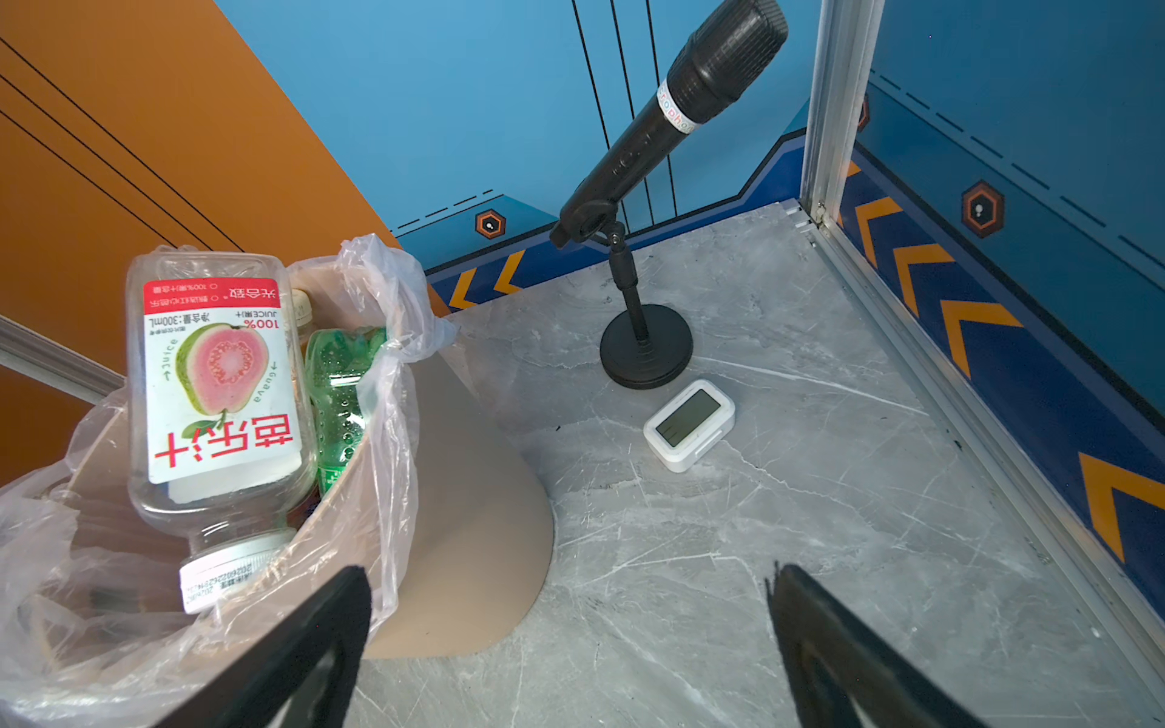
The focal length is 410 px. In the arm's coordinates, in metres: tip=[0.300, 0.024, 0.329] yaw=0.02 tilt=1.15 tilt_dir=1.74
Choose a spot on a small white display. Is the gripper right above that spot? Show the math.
Small white display: pixel (690, 425)
Where the gripper would land: (690, 661)
Error right in the image ≈ 0.037 m
Error up in the image ≈ 0.179 m
Image right, in the arm's axes = (cos(yaw), sin(yaw)) = (cos(0.02), sin(0.02)) = (1.000, 0.020)
Image up, in the arm's axes = (-sin(yaw), cos(yaw)) = (-0.020, 1.000)
Move = error right × image right + error up × image up = 0.037 × (1.000, 0.020) + 0.179 × (-0.020, 1.000) = (0.033, 0.180) m
Goal = tip + move = (0.300, 0.024) + (0.033, 0.180) = (0.333, 0.204) m
Distance to move = √(0.033² + 0.180²) = 0.183 m
Lined up (within 0.02 m)? 0.183 ≥ 0.02, so no
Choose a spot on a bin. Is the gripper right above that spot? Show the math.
Bin: pixel (480, 504)
Where the gripper would land: (690, 661)
Error right in the image ≈ -0.119 m
Error up in the image ≈ 0.083 m
Image right, in the arm's axes = (cos(yaw), sin(yaw)) = (cos(0.02), sin(0.02)) = (1.000, 0.020)
Image up, in the arm's axes = (-sin(yaw), cos(yaw)) = (-0.020, 1.000)
Move = error right × image right + error up × image up = -0.119 × (1.000, 0.020) + 0.083 × (-0.020, 1.000) = (-0.121, 0.081) m
Goal = tip + move = (0.300, 0.024) + (-0.121, 0.081) = (0.179, 0.105) m
Distance to move = √((-0.121)² + 0.081²) = 0.146 m
Lined up (within 0.02 m)? 0.146 ≥ 0.02, so no
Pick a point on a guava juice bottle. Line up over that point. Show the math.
Guava juice bottle: pixel (217, 390)
Where the gripper would land: (690, 661)
Error right in the image ≈ -0.165 m
Error up in the image ≈ 0.084 m
Image right, in the arm's axes = (cos(yaw), sin(yaw)) = (cos(0.02), sin(0.02)) = (1.000, 0.020)
Image up, in the arm's axes = (-sin(yaw), cos(yaw)) = (-0.020, 1.000)
Move = error right × image right + error up × image up = -0.165 × (1.000, 0.020) + 0.084 × (-0.020, 1.000) = (-0.167, 0.081) m
Goal = tip + move = (0.300, 0.024) + (-0.167, 0.081) = (0.133, 0.105) m
Distance to move = √((-0.167)² + 0.081²) = 0.186 m
Already lined up (within 0.02 m)? 0.186 ≥ 0.02, so no
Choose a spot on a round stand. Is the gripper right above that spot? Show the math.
Round stand: pixel (644, 346)
Where the gripper would land: (690, 661)
Error right in the image ≈ 0.001 m
Error up in the image ≈ 0.291 m
Image right, in the arm's axes = (cos(yaw), sin(yaw)) = (cos(0.02), sin(0.02)) = (1.000, 0.020)
Image up, in the arm's axes = (-sin(yaw), cos(yaw)) = (-0.020, 1.000)
Move = error right × image right + error up × image up = 0.001 × (1.000, 0.020) + 0.291 × (-0.020, 1.000) = (-0.005, 0.291) m
Goal = tip + move = (0.300, 0.024) + (-0.005, 0.291) = (0.295, 0.315) m
Distance to move = √((-0.005)² + 0.291²) = 0.291 m
Lined up (within 0.02 m)? 0.291 ≥ 0.02, so no
